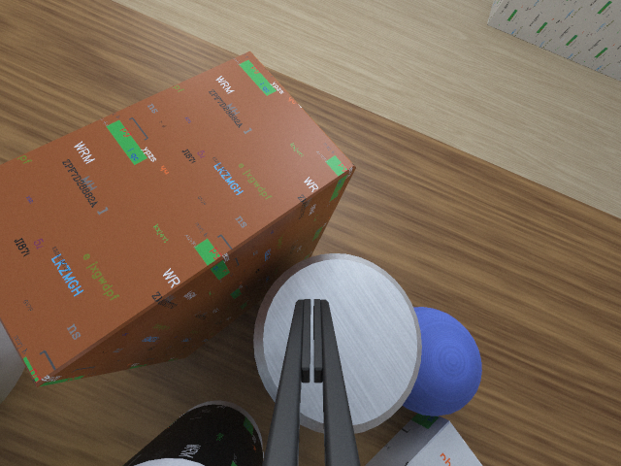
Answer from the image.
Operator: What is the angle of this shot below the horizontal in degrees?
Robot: ~69 degrees
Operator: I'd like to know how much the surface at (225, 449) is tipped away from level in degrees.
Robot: ~90 degrees
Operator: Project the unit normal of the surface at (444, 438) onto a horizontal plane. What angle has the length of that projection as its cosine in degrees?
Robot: ~90 degrees
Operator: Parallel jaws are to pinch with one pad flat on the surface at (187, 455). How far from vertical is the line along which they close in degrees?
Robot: ~90 degrees
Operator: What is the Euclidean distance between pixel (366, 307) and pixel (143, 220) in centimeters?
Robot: ~9.3 cm
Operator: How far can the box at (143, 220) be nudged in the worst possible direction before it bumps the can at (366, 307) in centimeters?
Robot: ~0.8 cm
